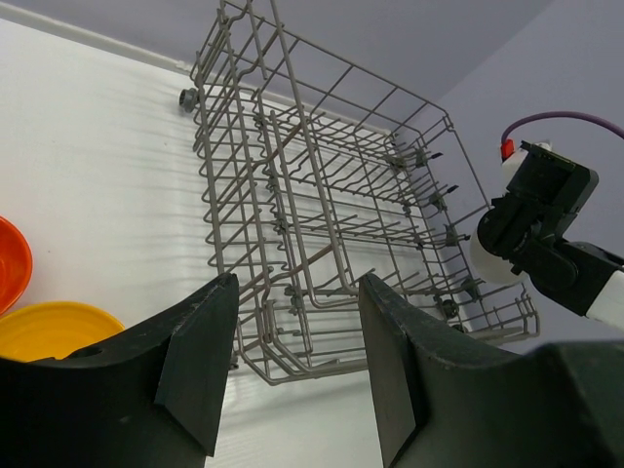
the glossy red-orange round bowl at (16,257) forward offset from the jaw tips along the gripper's pointing direction (centimeters) = 10.9
lateral move to align with the orange-yellow bowl at (49,329) (centimeters) = left by 21.4
the orange-yellow bowl at (49,329) approach depth from fingertips (centimeters) = 5.9
the glossy red-orange round bowl at (16,257) lateral position vs fingertips (centimeters) = left by 24.7
